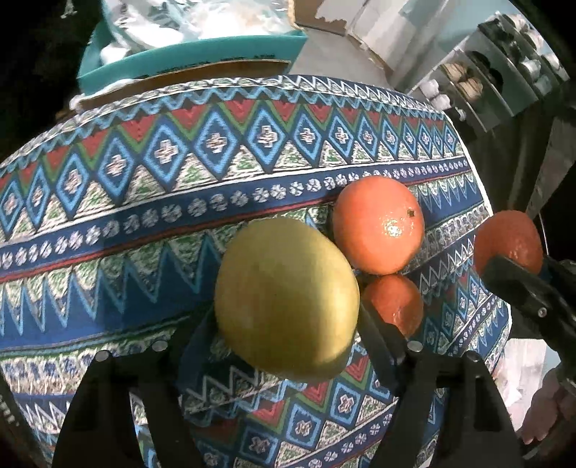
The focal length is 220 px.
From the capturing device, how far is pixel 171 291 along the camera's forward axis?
4.50 inches

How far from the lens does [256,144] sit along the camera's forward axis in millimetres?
142

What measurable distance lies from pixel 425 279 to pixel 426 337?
5.7 cm

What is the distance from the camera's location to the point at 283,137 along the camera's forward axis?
15.1 cm

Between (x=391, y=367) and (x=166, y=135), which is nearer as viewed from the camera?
(x=391, y=367)

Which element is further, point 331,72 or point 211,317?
point 331,72

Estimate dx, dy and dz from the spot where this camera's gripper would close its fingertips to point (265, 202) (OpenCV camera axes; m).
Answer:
(-0.014, -0.062, 0.015)

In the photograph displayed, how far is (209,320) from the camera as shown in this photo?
9.0cm

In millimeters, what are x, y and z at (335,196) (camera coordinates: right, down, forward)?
(38, -36, 167)

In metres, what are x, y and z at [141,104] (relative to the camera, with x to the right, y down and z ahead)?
(-0.099, -0.095, 0.104)

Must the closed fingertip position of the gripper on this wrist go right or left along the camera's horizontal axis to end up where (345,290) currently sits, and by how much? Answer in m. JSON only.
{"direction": "right", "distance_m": 0.024}

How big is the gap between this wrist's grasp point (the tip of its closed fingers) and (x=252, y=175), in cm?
8.4

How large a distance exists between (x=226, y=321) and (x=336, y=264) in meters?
0.05

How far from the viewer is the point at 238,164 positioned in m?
0.14

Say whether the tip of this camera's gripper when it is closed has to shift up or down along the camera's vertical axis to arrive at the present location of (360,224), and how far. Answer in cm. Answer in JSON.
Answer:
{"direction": "up", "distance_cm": 4.5}

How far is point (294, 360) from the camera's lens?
0.249 feet

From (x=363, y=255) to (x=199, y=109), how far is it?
0.463 ft

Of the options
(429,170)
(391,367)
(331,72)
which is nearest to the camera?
(391,367)

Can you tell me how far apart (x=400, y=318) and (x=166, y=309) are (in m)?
0.14

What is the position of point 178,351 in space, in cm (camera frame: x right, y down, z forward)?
(-3.9, 3.9, 6.6)

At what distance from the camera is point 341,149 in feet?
0.57

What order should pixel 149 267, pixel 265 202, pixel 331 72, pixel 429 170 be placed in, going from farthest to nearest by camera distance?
pixel 331 72 → pixel 429 170 → pixel 265 202 → pixel 149 267

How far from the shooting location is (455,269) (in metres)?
0.20

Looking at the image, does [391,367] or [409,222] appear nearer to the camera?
[391,367]

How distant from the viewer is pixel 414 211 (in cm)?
12.2

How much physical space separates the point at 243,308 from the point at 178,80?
0.32 m

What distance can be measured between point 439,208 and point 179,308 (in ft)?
0.90
